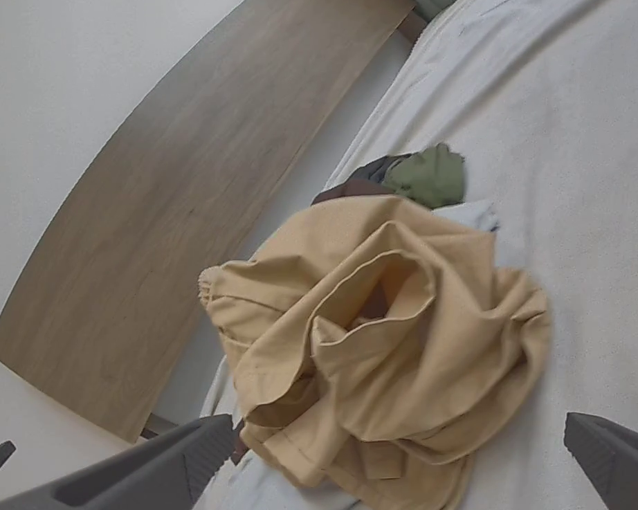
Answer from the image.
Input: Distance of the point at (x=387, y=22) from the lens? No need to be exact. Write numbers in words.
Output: ninety-nine centimetres
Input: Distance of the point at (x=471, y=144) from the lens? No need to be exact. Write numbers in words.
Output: thirty-eight centimetres
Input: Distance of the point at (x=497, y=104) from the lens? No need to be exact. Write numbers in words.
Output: thirty-eight centimetres
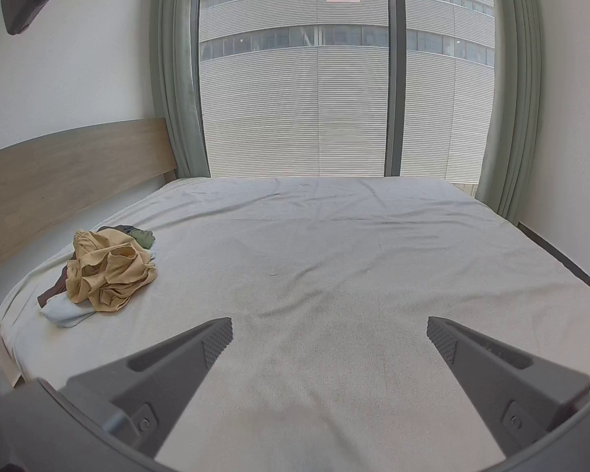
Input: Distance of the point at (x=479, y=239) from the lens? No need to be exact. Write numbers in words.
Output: fifty-five centimetres
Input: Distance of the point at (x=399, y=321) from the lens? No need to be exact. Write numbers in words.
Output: thirty-five centimetres
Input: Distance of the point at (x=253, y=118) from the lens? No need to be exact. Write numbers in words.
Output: one hundred thirty-three centimetres
